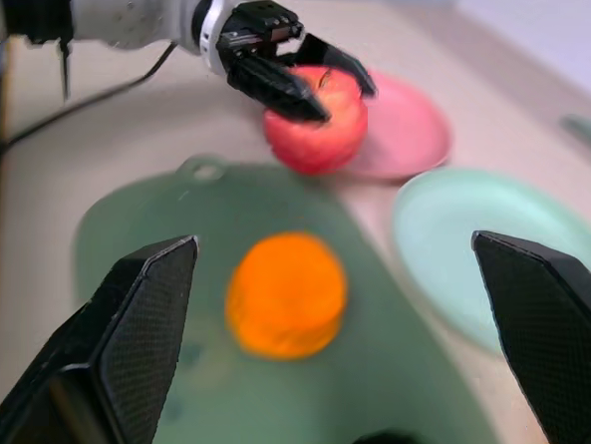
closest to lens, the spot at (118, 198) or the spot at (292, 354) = The spot at (292, 354).
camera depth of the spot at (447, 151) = 0.41 meters.
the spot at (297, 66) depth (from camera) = 0.32 meters.
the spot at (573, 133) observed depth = 0.52 meters.
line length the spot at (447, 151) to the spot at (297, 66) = 0.19 meters.
